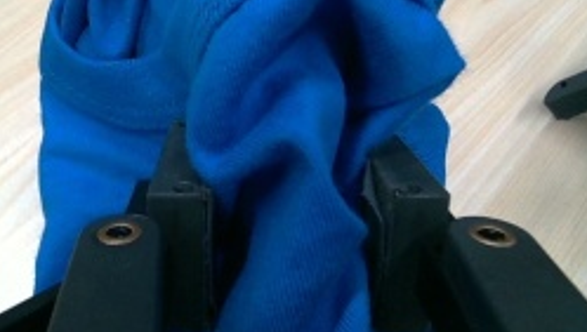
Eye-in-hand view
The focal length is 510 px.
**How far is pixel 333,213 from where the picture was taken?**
3.0 in

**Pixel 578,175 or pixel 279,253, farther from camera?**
Pixel 578,175

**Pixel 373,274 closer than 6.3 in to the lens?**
Yes

